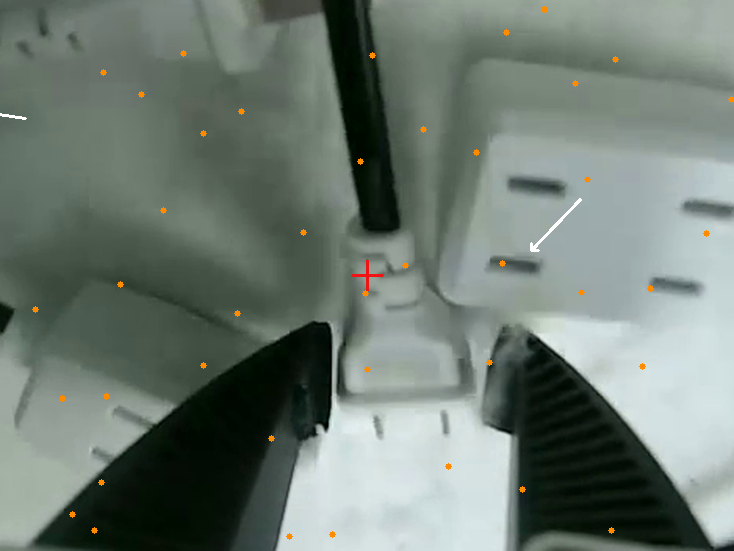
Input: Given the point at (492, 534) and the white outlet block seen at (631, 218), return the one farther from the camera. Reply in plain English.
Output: The point at (492, 534) sits farther back.
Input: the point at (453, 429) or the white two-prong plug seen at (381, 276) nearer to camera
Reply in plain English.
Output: The white two-prong plug seen at (381, 276) is the nearer one.
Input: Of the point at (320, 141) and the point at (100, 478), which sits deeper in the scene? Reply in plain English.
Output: The point at (320, 141).
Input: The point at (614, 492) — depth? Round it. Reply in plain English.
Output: The depth is 0.09 m.
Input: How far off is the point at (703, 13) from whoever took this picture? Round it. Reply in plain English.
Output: The depth is 0.11 m.
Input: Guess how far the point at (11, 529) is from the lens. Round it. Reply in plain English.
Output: 0.18 m, roughly.
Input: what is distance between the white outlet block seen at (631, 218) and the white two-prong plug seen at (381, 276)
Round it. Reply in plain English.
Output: roughly 0.04 m
